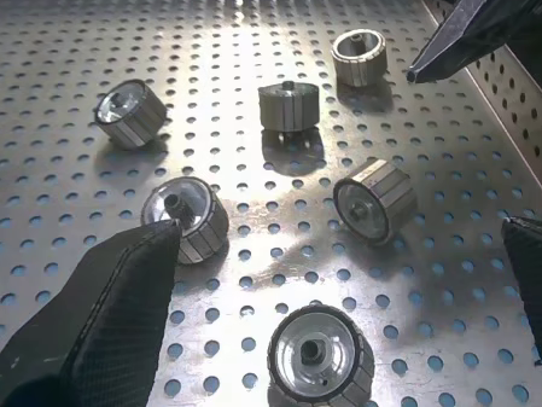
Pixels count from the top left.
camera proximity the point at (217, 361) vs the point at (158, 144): point at (217, 361)
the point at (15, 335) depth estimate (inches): 3
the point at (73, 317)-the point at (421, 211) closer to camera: point at (73, 317)
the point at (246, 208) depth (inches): 10
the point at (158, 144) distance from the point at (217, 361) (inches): 5
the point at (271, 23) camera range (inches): 15
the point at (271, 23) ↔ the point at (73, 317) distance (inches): 14
